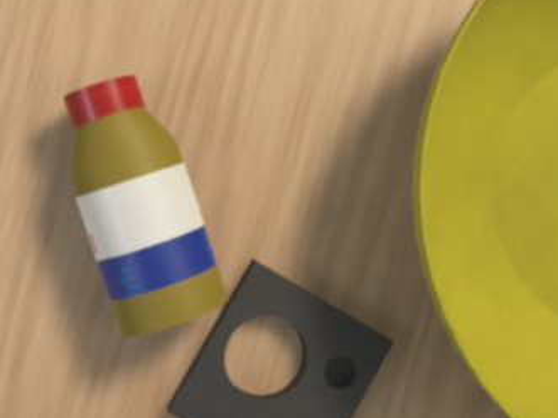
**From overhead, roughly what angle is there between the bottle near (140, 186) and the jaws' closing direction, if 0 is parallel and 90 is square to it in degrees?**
approx. 72°

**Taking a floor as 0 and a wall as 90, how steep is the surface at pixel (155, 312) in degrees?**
approx. 19°

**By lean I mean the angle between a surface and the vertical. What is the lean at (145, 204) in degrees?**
approx. 85°

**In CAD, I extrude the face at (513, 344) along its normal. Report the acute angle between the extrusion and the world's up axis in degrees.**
approx. 35°

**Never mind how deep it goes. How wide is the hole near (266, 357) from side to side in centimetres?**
approx. 4 cm

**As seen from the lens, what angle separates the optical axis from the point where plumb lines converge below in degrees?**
approx. 11°

